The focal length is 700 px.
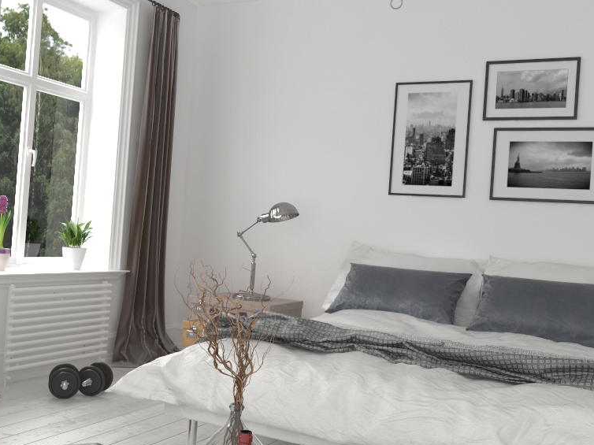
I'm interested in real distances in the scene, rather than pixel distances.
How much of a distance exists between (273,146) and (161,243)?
1164 mm

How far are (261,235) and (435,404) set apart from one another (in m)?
3.13

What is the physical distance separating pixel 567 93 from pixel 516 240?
100 centimetres

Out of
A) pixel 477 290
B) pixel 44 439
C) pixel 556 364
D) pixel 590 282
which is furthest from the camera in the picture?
pixel 477 290

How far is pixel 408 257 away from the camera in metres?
4.72

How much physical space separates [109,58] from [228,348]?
2.98 metres

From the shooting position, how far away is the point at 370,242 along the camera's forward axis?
5099 millimetres

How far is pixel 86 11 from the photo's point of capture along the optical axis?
516 cm

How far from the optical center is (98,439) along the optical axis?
10.8 feet

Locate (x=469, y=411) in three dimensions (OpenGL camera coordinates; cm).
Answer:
(60, -66, -247)

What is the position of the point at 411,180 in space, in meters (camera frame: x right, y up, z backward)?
(0.81, 0.30, -4.98)

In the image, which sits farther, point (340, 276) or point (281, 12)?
point (281, 12)

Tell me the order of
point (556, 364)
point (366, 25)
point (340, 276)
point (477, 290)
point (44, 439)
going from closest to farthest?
1. point (556, 364)
2. point (44, 439)
3. point (477, 290)
4. point (340, 276)
5. point (366, 25)

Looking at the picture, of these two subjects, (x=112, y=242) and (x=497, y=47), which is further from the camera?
(x=112, y=242)

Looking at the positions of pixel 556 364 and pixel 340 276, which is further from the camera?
pixel 340 276

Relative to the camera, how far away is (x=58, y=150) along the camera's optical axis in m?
5.04

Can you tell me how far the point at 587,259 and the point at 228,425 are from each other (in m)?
3.37

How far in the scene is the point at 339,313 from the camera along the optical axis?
434cm

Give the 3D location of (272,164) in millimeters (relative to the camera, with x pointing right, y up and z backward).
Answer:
(-196, 458, -5485)

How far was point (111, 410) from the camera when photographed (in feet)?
12.5

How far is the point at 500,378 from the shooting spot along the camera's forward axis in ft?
9.27

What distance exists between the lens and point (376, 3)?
5.16 meters

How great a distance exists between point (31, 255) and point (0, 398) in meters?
1.25
